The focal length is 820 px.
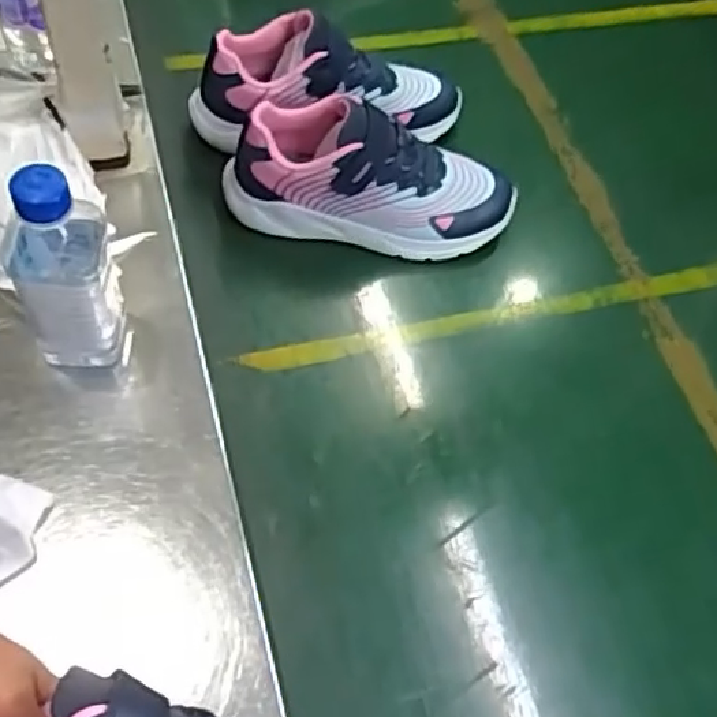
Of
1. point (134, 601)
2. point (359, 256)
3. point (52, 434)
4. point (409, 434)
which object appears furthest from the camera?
point (359, 256)

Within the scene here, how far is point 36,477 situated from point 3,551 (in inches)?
2.10

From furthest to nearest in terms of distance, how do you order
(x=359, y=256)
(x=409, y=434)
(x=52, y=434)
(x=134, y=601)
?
(x=359, y=256)
(x=409, y=434)
(x=52, y=434)
(x=134, y=601)

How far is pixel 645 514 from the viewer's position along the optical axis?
60.5 cm

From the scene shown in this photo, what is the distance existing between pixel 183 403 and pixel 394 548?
0.178m

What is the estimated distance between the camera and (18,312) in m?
0.606

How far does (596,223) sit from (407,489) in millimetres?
332

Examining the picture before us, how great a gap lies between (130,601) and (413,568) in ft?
0.615

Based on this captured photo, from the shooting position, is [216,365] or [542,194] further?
[542,194]

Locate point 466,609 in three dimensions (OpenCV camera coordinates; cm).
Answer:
(7.3, 16.9, 55.3)

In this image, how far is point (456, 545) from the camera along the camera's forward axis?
0.570 meters

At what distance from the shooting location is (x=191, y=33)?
0.869 meters

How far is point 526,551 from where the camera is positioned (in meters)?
0.578

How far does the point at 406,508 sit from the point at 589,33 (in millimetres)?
607

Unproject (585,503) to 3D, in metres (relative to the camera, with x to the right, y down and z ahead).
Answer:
(0.166, 0.106, 0.603)

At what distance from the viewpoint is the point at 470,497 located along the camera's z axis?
590 millimetres

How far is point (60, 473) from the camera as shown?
540 millimetres

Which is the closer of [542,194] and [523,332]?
[523,332]

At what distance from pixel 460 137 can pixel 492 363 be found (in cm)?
24.3

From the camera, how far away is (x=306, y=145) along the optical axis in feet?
2.281

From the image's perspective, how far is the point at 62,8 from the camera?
56.5 centimetres

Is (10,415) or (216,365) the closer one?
(10,415)

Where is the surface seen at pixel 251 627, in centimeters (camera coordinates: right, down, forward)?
(-6.5, 16.5, 50.2)
